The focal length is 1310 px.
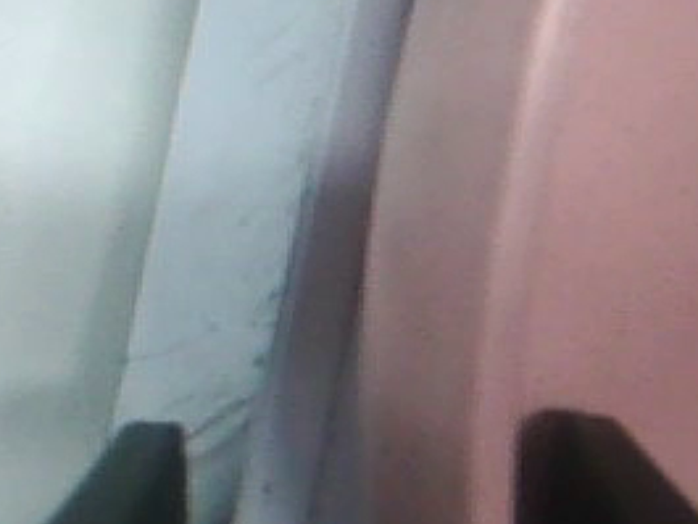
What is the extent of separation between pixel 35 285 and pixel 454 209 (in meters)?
0.080

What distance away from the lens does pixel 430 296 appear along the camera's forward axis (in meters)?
0.091

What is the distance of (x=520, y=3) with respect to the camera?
0.084m

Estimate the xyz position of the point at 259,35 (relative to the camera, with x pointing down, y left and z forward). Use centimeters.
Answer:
(-2.1, 0.8, 11.9)

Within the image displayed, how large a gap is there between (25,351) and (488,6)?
0.088 m

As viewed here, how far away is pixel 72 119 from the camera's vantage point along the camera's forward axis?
0.153 meters

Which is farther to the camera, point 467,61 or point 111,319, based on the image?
point 111,319

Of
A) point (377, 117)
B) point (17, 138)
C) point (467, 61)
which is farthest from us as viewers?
point (17, 138)

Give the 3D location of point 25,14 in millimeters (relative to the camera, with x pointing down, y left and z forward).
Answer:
(-28, 36, 147)

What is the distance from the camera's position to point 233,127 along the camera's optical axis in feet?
0.402

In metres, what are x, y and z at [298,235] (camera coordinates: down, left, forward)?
(-0.002, 0.004, 0.113)

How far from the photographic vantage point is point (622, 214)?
12.4cm

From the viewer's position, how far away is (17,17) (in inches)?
5.78

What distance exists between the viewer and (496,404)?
8.8cm

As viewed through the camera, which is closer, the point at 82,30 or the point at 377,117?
the point at 377,117

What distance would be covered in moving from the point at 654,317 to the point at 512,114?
0.052m

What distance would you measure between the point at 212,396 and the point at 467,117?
44mm

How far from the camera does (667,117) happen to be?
12.4 centimetres

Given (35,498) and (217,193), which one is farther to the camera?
(35,498)

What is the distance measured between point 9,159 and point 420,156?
2.79 inches

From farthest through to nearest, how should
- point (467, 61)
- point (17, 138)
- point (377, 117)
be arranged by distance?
point (17, 138) → point (377, 117) → point (467, 61)

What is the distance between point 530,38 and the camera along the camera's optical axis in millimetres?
82
